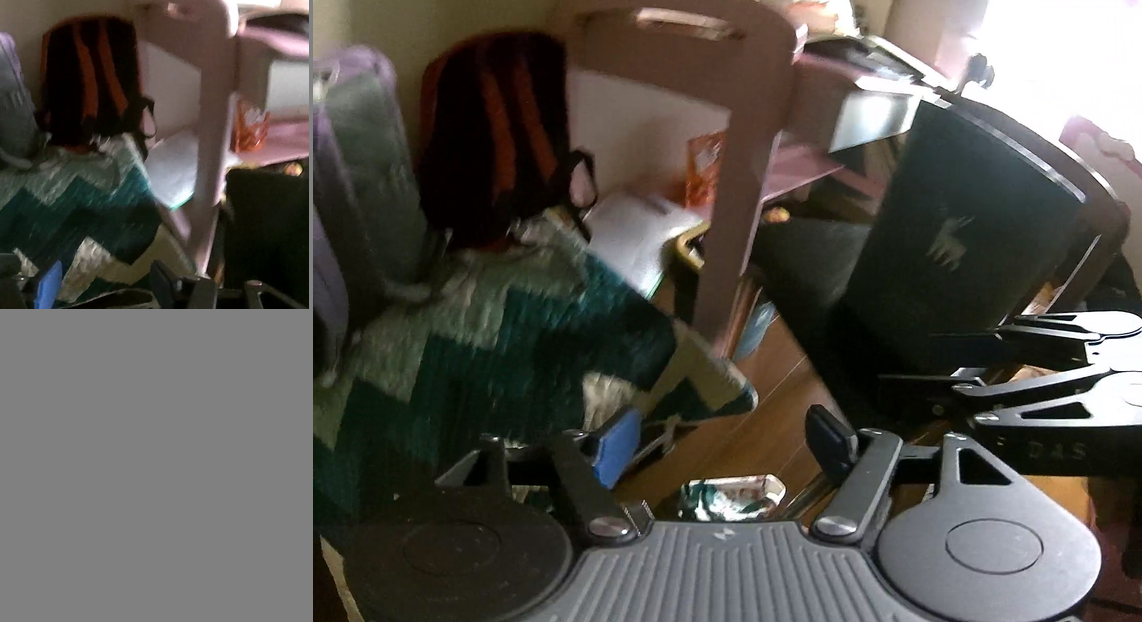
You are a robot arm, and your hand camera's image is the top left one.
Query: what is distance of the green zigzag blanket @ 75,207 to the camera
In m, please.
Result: 0.581 m
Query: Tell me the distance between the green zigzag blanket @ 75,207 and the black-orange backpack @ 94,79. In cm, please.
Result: 34.4 cm
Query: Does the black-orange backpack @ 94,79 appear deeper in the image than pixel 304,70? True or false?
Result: true
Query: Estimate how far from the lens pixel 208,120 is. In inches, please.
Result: 17.6 in
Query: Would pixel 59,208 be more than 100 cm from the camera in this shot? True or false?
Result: false
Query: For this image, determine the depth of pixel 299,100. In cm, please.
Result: 35.5 cm
